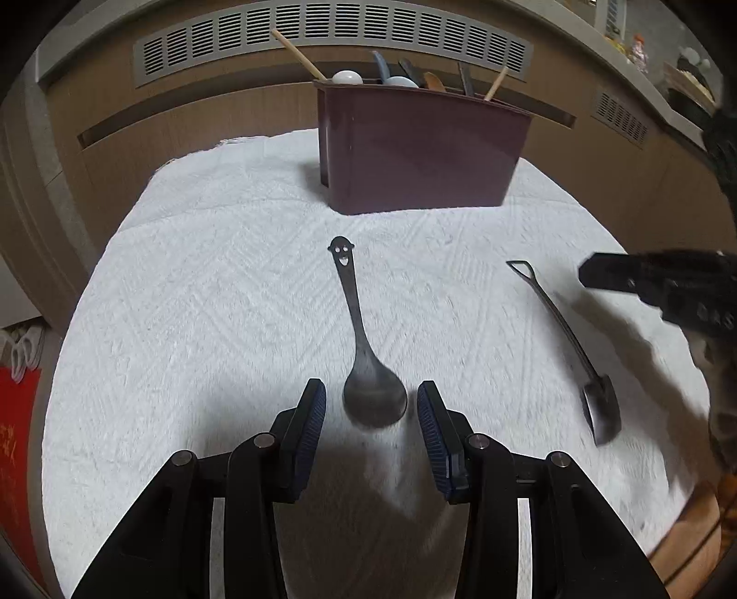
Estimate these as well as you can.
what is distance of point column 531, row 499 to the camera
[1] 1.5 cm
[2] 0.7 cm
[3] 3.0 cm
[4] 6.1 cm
4
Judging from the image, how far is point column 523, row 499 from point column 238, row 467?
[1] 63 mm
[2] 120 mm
2
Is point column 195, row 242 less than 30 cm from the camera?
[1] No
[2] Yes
2
